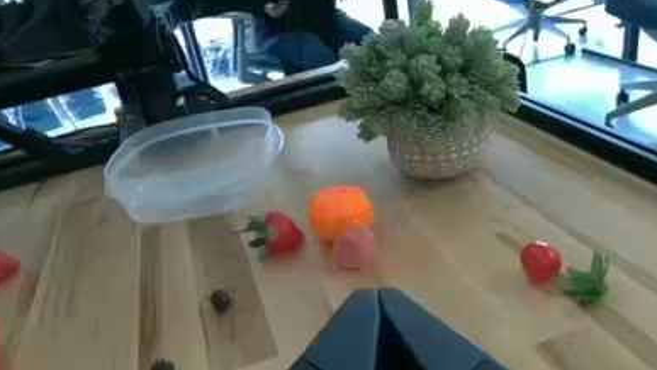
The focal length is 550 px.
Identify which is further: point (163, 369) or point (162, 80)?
point (162, 80)

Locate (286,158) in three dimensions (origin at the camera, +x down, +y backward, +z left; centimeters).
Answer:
(-2.9, -63.7, 4.9)

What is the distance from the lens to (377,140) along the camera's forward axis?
2.084 feet

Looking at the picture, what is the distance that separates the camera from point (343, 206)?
0.425 m

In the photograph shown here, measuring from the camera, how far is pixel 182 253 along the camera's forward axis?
47.7cm

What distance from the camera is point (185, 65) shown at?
2.329ft

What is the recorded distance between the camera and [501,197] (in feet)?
1.534

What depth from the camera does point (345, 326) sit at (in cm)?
8.5

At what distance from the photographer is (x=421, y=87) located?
0.444 metres

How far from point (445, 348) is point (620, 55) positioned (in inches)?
158.99

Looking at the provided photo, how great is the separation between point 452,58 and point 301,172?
8.39 inches

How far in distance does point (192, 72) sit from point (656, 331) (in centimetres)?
61.4

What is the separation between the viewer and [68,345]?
38.6 cm

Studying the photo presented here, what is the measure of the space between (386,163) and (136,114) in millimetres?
357

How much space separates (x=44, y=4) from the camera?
53.2cm

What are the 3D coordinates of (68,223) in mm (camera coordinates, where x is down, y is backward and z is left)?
(41, -581, 275)

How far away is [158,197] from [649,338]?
41.3 cm

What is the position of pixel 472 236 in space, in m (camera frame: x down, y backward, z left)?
(0.040, -0.421, -0.111)

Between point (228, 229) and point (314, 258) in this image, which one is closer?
point (314, 258)

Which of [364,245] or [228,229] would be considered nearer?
[364,245]

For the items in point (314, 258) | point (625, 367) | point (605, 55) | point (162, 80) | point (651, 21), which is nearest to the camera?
point (625, 367)

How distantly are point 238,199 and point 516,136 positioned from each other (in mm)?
293

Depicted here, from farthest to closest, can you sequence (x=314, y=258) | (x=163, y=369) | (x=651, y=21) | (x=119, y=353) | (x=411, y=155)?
(x=651, y=21)
(x=411, y=155)
(x=314, y=258)
(x=119, y=353)
(x=163, y=369)
